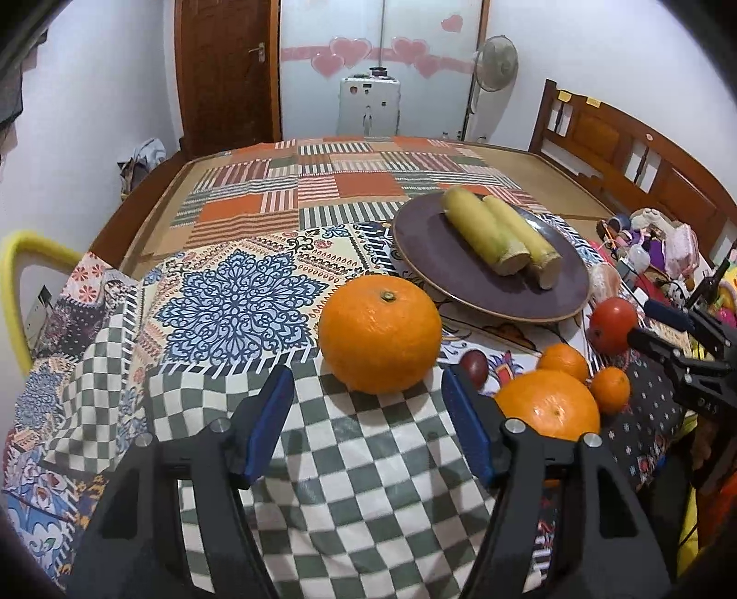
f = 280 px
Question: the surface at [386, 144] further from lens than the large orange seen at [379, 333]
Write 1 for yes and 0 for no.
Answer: 1

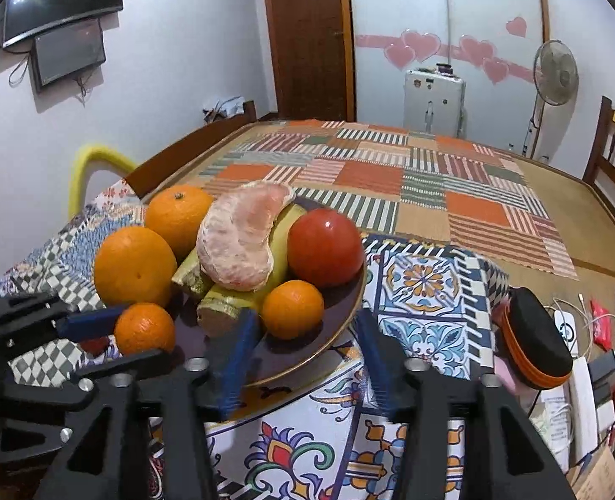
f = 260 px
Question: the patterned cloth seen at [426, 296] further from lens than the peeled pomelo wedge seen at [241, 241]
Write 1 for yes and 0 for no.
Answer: 1

